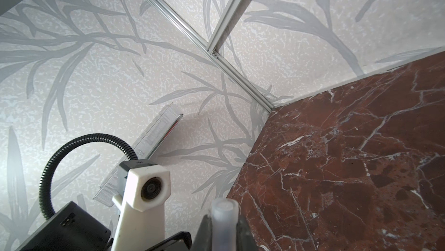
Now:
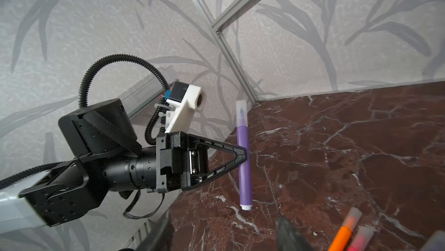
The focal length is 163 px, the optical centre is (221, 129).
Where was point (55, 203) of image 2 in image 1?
out of view
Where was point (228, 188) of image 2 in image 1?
[256, 220]
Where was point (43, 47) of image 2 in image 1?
[64, 121]
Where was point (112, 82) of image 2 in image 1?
[125, 133]
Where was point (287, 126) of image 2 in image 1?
[310, 133]
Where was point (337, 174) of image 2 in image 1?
[388, 192]
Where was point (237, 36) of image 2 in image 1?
[234, 51]
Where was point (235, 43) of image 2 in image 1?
[234, 58]
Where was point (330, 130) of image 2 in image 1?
[364, 130]
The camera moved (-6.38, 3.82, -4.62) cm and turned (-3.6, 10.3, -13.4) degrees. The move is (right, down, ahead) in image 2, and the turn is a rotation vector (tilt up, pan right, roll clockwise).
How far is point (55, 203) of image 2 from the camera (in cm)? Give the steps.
Match in image 1: out of view, so can't triangulate
Depth ~ 19.7 cm
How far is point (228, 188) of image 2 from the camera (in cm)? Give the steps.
Match in image 1: (256, 220)
Lens distortion: small, but non-square pixels can throw off triangulation
Depth ~ 51.9 cm
